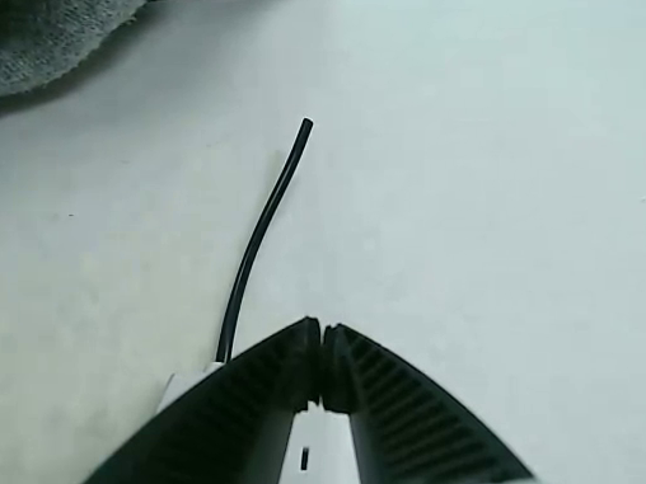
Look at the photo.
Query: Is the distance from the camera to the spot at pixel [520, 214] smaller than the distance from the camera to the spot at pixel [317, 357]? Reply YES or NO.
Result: NO.
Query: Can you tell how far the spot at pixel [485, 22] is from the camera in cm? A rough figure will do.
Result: By my estimate, the spot at pixel [485, 22] is 34 centimetres from the camera.
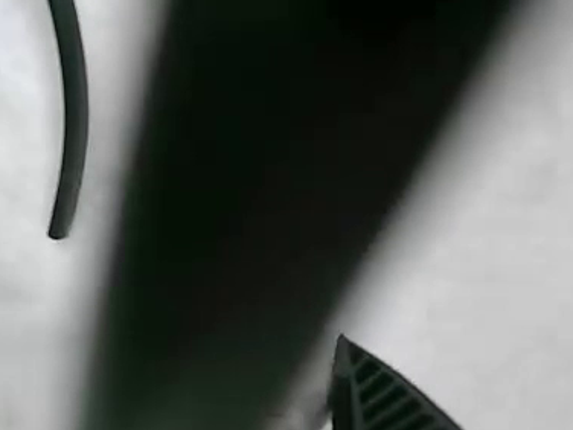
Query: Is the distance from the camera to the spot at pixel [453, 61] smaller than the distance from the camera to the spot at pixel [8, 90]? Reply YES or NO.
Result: YES.
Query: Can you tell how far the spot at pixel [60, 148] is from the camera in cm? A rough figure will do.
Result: By my estimate, the spot at pixel [60, 148] is 13 centimetres from the camera.
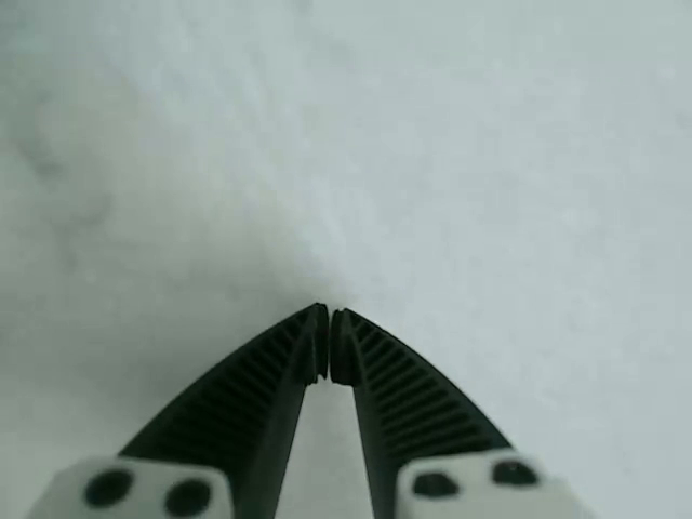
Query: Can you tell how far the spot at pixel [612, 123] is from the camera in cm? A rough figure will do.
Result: By my estimate, the spot at pixel [612, 123] is 11 centimetres from the camera.
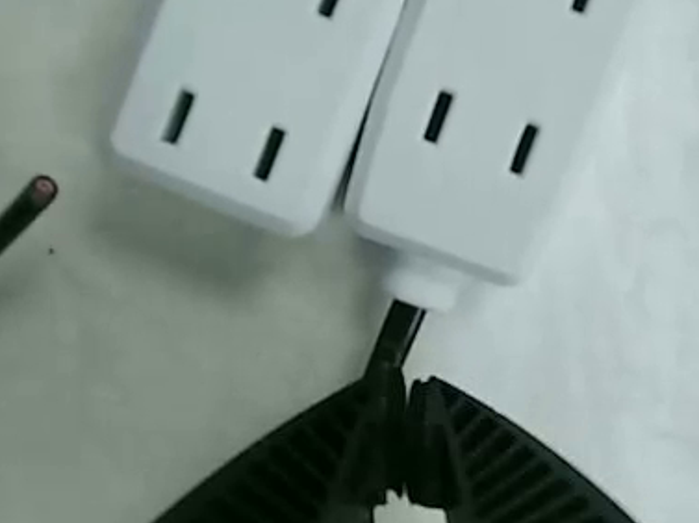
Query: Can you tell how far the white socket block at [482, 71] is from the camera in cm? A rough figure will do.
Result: By my estimate, the white socket block at [482, 71] is 11 centimetres from the camera.
